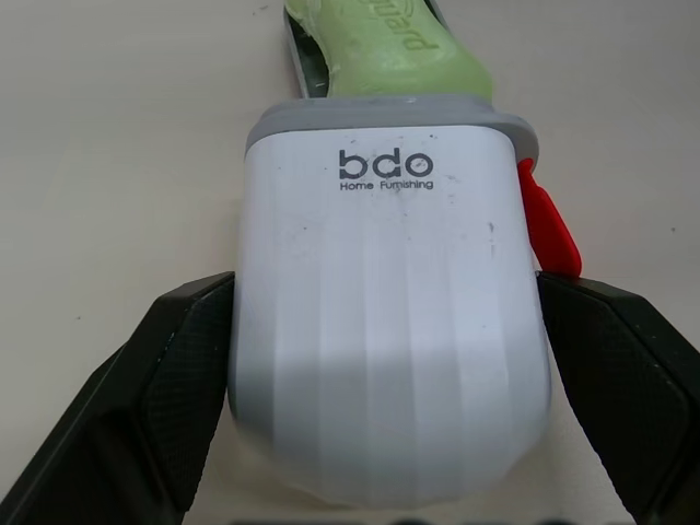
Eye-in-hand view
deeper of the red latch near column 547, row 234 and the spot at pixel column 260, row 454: The red latch near column 547, row 234
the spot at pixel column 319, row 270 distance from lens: 79 millimeters
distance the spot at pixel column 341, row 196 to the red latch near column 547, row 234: 49 millimeters
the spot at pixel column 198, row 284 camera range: 90 millimeters
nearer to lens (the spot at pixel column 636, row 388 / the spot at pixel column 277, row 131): The spot at pixel column 636, row 388
